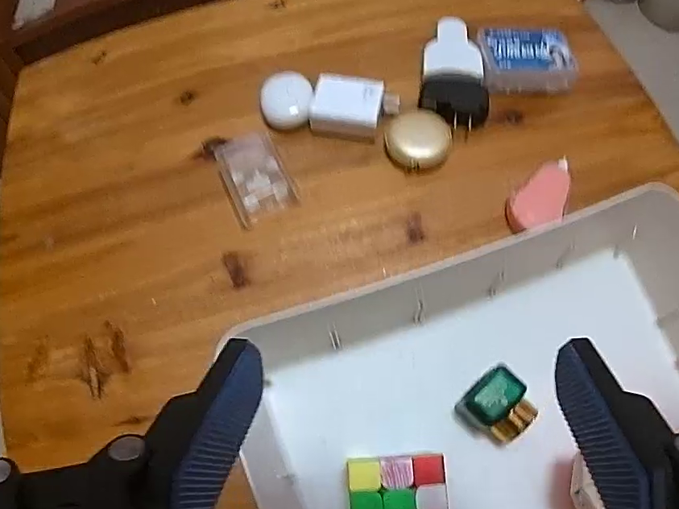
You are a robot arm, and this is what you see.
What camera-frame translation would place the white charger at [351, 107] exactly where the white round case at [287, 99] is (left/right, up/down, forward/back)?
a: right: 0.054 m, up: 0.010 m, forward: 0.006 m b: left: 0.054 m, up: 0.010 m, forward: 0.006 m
b: left: 0.054 m, up: 0.010 m, forward: 0.006 m

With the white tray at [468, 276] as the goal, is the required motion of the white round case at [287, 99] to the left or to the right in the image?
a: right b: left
a: right

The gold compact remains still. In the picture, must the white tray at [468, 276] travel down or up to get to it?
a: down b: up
b: up

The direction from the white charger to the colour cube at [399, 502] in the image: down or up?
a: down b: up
a: down

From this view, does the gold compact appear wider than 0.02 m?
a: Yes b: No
a: Yes

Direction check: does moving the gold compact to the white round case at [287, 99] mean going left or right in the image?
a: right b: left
b: left

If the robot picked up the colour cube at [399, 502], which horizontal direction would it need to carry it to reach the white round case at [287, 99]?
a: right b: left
b: left

